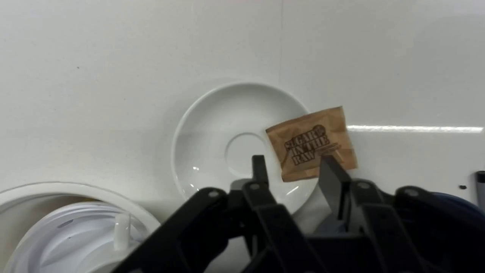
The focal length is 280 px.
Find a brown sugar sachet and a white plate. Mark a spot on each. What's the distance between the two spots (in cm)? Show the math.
Brown sugar sachet: pixel (314, 143), depth ≈ 23.5 cm
White plate: pixel (211, 125), depth ≈ 22.9 cm
Offset across the image ≈ 8.8 cm
Depth offset = 23.5 - 22.9 = 0.6 cm
Distance = √(offset across the image² + depth offset²) = √(8.8² + 0.6²) = 8.8 cm
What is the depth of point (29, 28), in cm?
21.0
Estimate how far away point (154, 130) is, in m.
0.230
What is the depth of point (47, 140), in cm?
22.2
